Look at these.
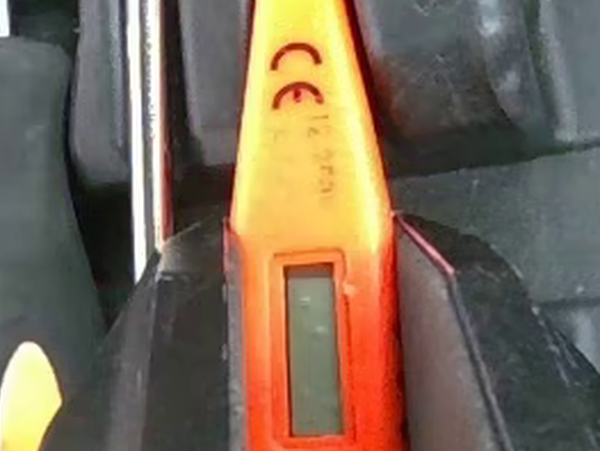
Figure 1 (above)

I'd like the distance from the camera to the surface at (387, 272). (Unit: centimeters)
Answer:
9.2 cm.
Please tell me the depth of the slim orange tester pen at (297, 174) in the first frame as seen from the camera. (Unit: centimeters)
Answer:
9.5 cm.
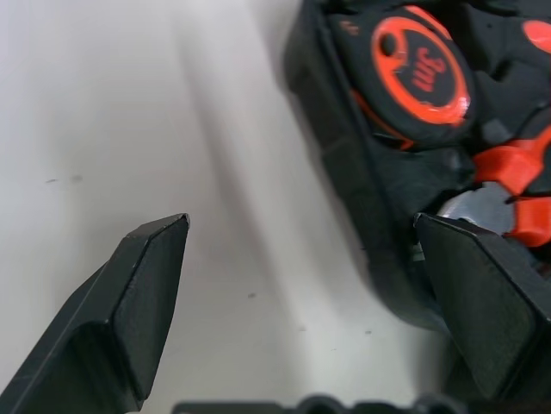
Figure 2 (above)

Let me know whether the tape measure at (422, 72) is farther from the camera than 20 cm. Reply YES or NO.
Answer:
NO.
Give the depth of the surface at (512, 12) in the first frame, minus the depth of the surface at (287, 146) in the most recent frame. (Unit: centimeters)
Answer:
-3.4 cm.
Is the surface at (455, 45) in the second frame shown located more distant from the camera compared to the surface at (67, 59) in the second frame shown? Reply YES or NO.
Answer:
YES.
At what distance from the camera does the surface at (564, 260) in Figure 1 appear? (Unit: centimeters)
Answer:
10.8 cm.
